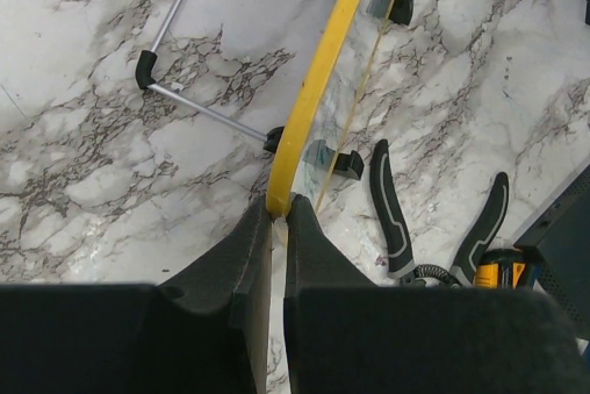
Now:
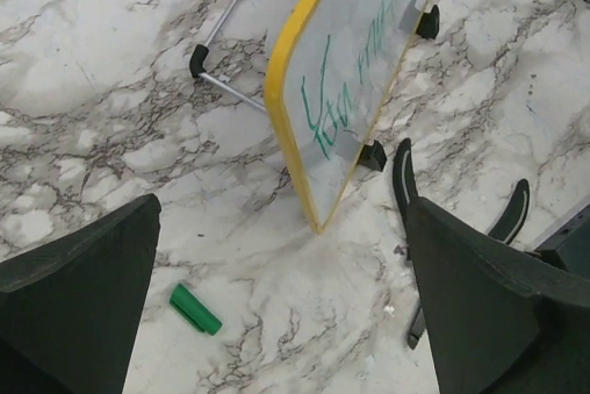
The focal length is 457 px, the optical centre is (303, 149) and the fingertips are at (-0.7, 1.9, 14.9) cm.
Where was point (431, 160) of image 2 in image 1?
[409, 160]
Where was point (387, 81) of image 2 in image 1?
[357, 75]
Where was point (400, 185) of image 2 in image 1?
[379, 193]
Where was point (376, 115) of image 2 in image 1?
[350, 115]
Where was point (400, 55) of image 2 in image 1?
[371, 44]
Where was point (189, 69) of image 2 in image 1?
[136, 79]
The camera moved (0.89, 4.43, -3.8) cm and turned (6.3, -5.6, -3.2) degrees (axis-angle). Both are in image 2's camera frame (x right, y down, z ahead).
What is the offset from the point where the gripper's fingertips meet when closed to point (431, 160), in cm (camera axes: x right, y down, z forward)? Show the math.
Match in image 1: (409, 160)
Lens distortion: small
With the camera's turn undone = (409, 160) rotated by (-6.3, 5.6, 3.2) degrees = (456, 219)
Parallax in y = 219 − 160 = 59 px
Pixels from centre = 219 − 149 = 70 px
Depth = (focal length × move down − pixels from centre × move ahead) / parallax = (457 × 4.43 − 70 × (-3.8)) / 59 = (2024.51 − (-266)) / 59 = 2290.51 / 59 = 38.8 cm
Right of the camera = (x − centre x) × depth / focal length = (431 − 303) × 38.8 / 457 = 10.9 cm
Down from the camera = (y − centre y) × depth / focal length = (160 − 149) × 38.8 / 457 = 0.9 cm
From the fingertips = (right, down, depth) − fingertips = (10.9, 0.9, 38.8) − (-0.7, 1.9, 14.9) = (11.6, -1.0, 23.9) cm
Between the fingers? no
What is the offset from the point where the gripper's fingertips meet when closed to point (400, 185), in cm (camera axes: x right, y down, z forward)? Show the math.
Match in image 1: (379, 193)
Lens distortion: small
With the camera's turn undone = (379, 193) rotated by (-6.3, 5.6, 3.2) degrees = (423, 252)
Parallax in y = 252 − 185 = 67 px
Pixels from centre = 252 − 149 = 103 px
Depth = (focal length × move down − pixels from centre × move ahead) / parallax = (457 × 4.43 − 103 × (-3.8)) / 67 = (2024.51 − (-391.4)) / 67 = 2415.91 / 67 = 36.1 cm
Right of the camera = (x − centre x) × depth / focal length = (400 − 303) × 36.1 / 457 = 7.7 cm
Down from the camera = (y − centre y) × depth / focal length = (185 − 149) × 36.1 / 457 = 2.8 cm
From the fingertips = (right, down, depth) − fingertips = (7.7, 2.8, 36.1) − (-0.7, 1.9, 14.9) = (8.4, 0.9, 21.2) cm
Between the fingers? no
